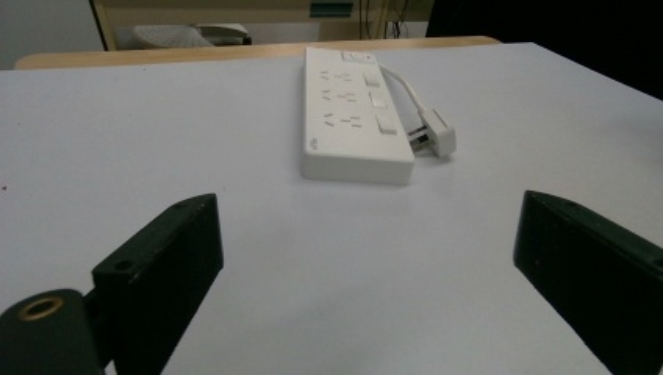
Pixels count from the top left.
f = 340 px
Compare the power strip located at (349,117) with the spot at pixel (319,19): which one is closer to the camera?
The power strip located at (349,117).
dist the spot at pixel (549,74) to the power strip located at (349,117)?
43.6 cm.
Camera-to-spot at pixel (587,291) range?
7.4 cm.
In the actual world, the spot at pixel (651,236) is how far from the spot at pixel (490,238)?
14.3 cm.
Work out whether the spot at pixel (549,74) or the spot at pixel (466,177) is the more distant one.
The spot at pixel (549,74).
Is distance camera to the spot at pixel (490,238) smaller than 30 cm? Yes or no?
Yes.
